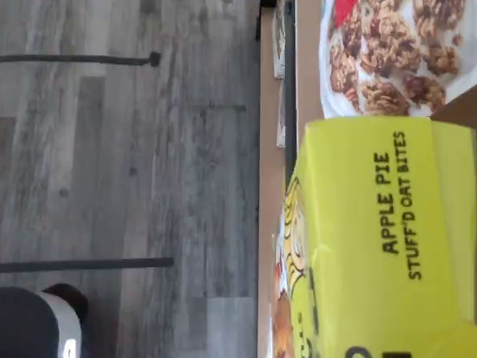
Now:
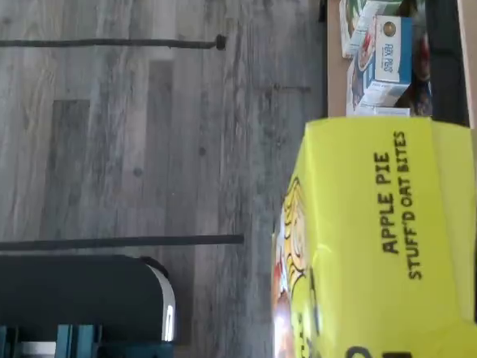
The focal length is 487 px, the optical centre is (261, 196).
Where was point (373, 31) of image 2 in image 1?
hidden
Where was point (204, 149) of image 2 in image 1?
[134, 169]
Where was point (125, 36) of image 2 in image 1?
[55, 52]
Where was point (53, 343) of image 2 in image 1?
out of view
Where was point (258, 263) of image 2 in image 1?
[187, 287]
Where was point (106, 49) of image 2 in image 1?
[35, 65]
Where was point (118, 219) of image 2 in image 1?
[42, 242]
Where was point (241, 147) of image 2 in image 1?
[173, 166]
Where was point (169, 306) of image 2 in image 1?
[70, 340]
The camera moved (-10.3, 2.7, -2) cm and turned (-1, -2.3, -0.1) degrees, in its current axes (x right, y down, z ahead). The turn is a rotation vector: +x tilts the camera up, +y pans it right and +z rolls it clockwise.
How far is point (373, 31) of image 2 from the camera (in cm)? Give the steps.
In image 1: hidden, so can't triangulate
Depth: about 86.1 cm
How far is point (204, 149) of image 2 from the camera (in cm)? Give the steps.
In image 1: (134, 169)
Lens distortion: small
Without the rotation = (134, 169) rotated by (1, 2.3, 0.1) degrees = (155, 161)
Shift in x = 155 - 204 = -49 px
Pixels from centre = 155 - 261 = -106 px
Depth = (focal length * move right - pixels from centre * move ahead) / shift = (487 * (-10.3) - (-106) * (-2)) / (-49) = (-5016.1 - 212) / (-49) = -5228.1 / (-49) = 106.7 cm
